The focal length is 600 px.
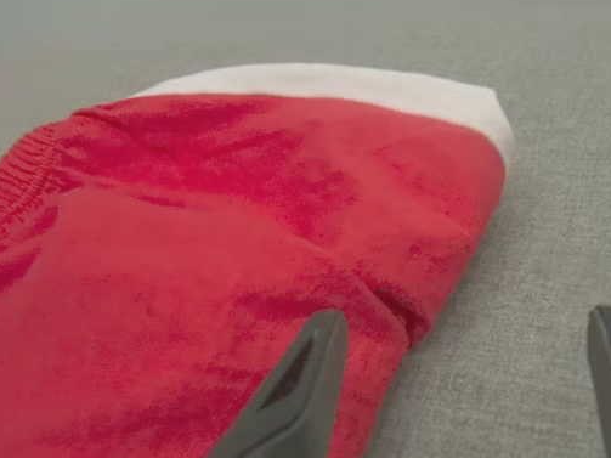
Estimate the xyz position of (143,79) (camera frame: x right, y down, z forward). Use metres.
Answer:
(-0.086, -0.081, 0.367)

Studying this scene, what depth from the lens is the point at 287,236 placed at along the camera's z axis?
137mm

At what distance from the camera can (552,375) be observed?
0.132 m

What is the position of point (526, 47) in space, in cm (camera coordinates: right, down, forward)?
(9.8, -8.3, 26.1)

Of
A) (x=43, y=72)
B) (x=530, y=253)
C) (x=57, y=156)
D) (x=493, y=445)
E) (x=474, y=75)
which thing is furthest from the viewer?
(x=43, y=72)

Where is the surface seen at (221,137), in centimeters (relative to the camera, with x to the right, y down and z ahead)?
(-2.3, -2.6, 18.7)

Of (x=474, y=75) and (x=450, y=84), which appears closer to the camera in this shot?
(x=450, y=84)

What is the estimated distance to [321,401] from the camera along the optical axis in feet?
0.290

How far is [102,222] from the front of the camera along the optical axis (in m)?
0.147

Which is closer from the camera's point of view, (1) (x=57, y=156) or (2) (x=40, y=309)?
(2) (x=40, y=309)

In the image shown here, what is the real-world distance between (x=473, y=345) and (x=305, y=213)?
54mm

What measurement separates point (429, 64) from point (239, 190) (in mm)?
138

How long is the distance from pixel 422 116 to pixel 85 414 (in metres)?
0.105

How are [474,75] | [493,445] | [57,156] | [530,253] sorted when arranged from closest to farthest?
[493,445] → [530,253] → [57,156] → [474,75]

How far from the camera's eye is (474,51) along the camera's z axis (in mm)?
272

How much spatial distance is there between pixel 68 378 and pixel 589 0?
0.572m

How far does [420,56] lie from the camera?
28.3 cm

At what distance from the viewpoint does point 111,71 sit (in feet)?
1.294

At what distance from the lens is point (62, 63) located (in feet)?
1.434

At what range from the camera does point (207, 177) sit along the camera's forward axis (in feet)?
0.610

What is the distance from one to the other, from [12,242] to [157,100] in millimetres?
57

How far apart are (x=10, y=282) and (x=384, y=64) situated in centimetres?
18.9

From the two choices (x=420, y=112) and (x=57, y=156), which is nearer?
(x=420, y=112)
